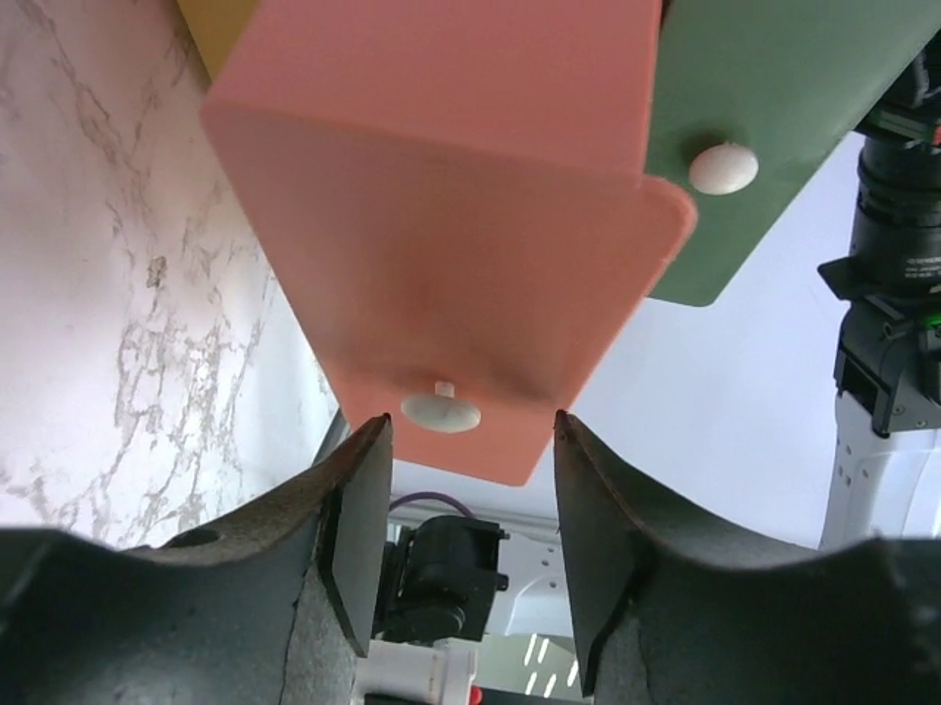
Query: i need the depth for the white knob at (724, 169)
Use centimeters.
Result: 18
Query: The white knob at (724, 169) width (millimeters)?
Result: 21
